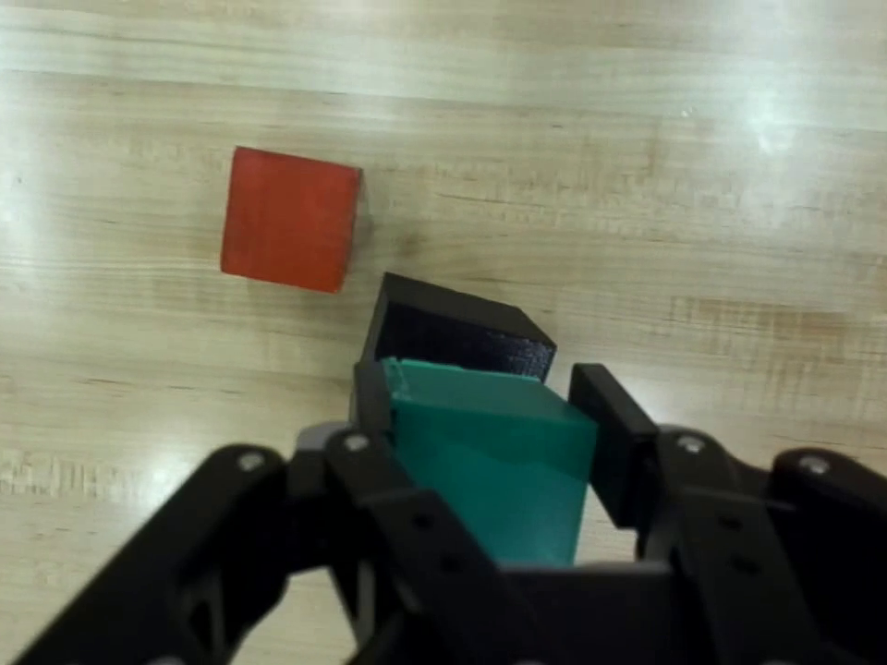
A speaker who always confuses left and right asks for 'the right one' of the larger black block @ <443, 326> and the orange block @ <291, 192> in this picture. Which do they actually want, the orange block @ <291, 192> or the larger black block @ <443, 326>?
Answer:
the orange block
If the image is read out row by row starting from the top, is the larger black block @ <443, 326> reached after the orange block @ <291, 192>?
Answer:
yes
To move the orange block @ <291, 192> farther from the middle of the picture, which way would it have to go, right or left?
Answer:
left
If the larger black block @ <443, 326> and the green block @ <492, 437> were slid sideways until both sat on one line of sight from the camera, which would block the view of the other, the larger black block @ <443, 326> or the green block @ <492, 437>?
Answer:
the green block
